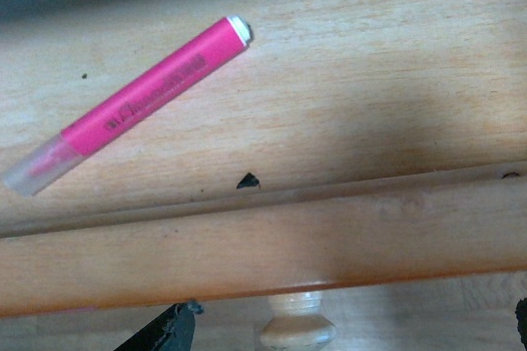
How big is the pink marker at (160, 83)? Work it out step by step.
Physical span ≈ 13.7 cm
Endpoints: (10, 188), (248, 24)
Apparent span = √((248 - 10)² + (188 - 24)²) = 289 px
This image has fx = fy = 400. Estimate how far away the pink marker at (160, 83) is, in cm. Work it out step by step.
Distance = focal length · physical span / apparent span = 400 · 13.7 / 289 = 19.0 cm
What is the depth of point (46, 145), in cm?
18.8
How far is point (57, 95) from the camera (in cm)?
20.2
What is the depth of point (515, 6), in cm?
17.8
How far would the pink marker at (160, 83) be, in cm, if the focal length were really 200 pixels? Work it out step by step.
Distance = focal length · physical span / apparent span = 200 · 13.7 / 289 = 9.5 cm
